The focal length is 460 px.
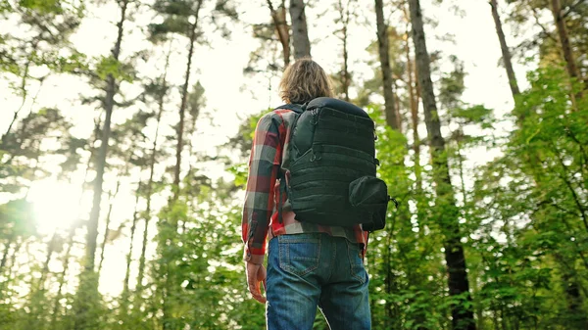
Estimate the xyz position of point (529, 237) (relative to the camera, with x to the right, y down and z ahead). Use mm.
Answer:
(2602, 801, 5125)

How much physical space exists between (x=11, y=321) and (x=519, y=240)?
23.7 ft

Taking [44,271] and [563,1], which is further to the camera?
[563,1]

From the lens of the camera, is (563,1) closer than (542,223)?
No

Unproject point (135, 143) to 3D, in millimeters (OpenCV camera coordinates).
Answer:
(-7575, -1032, 22219)

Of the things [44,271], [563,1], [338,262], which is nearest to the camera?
[338,262]

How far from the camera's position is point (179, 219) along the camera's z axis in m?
8.68

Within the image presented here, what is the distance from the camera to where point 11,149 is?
1479 cm

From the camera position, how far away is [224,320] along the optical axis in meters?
6.73

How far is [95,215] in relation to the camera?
14.0 m

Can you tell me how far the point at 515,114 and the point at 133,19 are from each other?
1330 centimetres

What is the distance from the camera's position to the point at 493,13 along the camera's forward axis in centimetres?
1292

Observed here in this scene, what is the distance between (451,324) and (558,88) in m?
3.54

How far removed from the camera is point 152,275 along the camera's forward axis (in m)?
8.03

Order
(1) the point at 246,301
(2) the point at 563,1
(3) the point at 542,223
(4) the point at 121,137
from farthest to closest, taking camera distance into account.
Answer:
(4) the point at 121,137, (2) the point at 563,1, (1) the point at 246,301, (3) the point at 542,223

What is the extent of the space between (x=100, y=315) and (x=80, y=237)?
66.8 ft

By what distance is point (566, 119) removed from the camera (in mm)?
5219

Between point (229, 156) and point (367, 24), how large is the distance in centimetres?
684

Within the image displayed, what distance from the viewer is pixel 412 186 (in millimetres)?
6121

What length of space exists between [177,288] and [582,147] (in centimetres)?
601

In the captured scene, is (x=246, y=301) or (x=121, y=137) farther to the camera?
(x=121, y=137)

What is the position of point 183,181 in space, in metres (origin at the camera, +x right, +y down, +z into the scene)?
(-2.41, 0.36, 10.14)

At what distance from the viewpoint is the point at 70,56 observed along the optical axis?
6.79 meters
